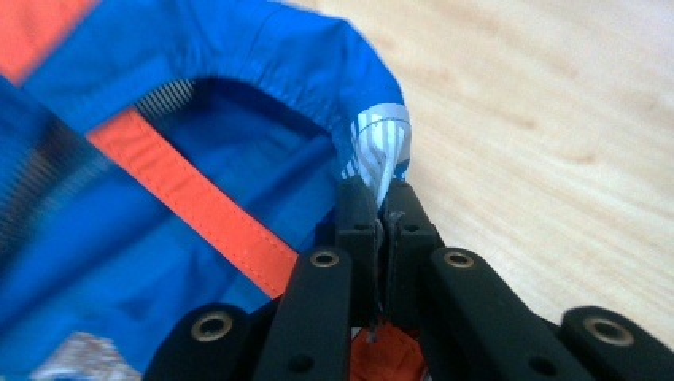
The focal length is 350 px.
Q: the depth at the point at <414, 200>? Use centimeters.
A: About 9.3 centimeters.
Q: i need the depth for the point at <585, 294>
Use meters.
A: 0.136 meters or so.
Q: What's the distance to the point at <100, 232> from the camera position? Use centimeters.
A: Maybe 9.4 centimeters.
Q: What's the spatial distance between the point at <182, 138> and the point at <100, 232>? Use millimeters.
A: Somewhere around 44 millimeters.
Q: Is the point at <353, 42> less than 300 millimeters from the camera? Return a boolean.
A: true
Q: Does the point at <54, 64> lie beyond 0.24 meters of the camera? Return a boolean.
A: false
